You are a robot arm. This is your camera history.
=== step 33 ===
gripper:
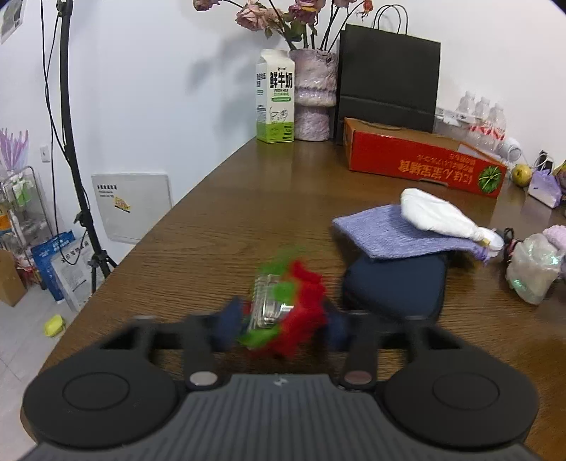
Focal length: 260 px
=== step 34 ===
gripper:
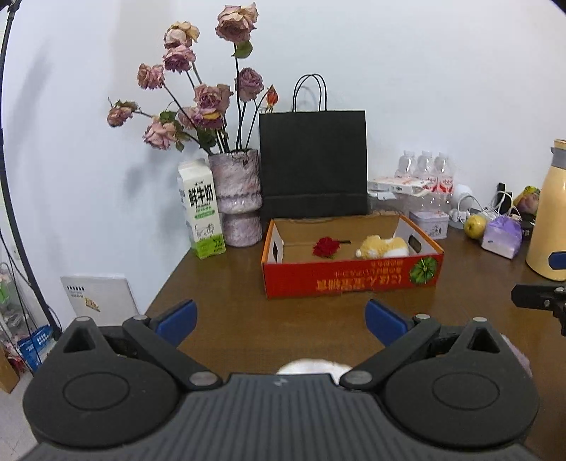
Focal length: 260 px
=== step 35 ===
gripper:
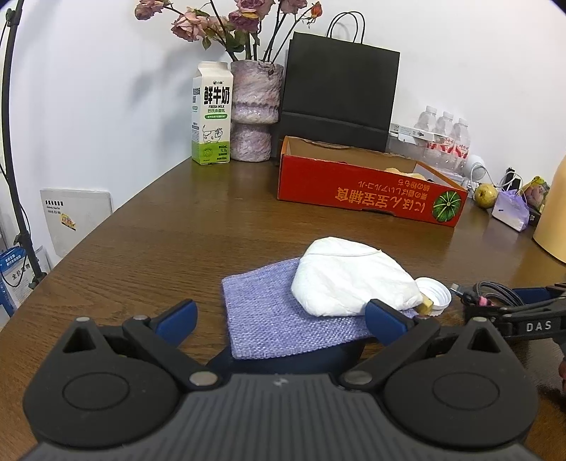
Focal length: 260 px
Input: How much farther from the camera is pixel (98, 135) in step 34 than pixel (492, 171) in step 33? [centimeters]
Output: 29.9 centimeters
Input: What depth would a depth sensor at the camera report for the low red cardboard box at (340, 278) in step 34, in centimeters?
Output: 43.3 centimeters
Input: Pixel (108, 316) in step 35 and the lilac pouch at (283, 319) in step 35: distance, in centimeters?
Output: 13.7 centimeters
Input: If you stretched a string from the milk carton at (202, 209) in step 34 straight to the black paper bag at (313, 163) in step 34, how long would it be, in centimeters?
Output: 28.1 centimeters
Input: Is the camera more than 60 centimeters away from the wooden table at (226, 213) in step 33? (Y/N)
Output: N
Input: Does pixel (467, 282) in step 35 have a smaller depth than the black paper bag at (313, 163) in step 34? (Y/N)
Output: Y
